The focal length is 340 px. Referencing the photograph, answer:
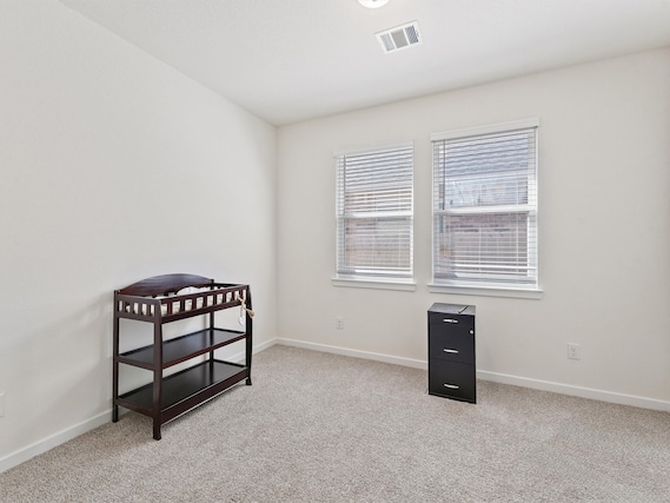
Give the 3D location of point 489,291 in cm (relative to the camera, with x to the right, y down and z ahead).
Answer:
(130, 34, 287)

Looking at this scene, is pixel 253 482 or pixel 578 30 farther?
pixel 578 30

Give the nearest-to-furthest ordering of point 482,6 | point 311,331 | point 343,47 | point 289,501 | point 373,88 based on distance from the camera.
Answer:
point 289,501, point 482,6, point 343,47, point 373,88, point 311,331

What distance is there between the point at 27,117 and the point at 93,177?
424mm

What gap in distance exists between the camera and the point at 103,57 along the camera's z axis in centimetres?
220

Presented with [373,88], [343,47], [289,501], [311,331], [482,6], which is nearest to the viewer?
[289,501]

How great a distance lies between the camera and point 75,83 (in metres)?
2.06

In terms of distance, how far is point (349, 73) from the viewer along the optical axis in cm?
273

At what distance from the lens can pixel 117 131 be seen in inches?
90.4

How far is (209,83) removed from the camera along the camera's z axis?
292 centimetres

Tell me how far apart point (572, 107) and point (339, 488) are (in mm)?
2999

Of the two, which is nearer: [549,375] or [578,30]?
[578,30]

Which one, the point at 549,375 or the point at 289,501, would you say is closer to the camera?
the point at 289,501

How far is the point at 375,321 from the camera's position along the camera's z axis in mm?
3396

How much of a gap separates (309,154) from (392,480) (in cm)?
305

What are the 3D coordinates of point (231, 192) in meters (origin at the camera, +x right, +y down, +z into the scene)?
(-0.99, -0.56, 3.28)

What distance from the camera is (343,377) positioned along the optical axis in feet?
9.76

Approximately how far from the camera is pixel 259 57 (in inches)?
98.6

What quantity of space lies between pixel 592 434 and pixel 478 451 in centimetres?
79

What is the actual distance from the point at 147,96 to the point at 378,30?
1.68 metres

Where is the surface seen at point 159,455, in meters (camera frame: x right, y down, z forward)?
(-0.96, 1.11, 1.88)

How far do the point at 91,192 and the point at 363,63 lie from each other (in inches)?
81.3

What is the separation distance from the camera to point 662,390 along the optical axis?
7.74 feet
